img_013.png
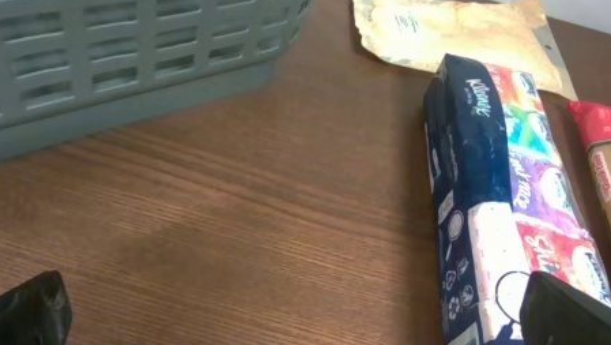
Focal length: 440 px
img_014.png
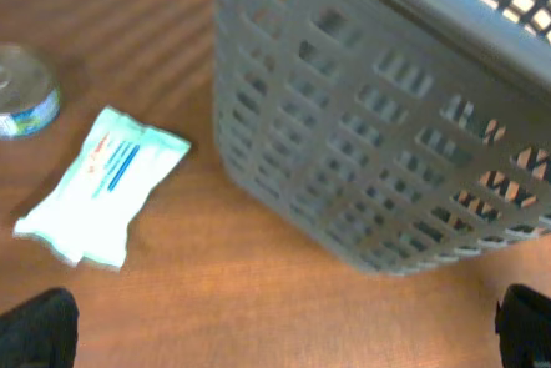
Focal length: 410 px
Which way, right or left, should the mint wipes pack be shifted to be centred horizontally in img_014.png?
right
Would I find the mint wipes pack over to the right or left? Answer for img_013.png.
right
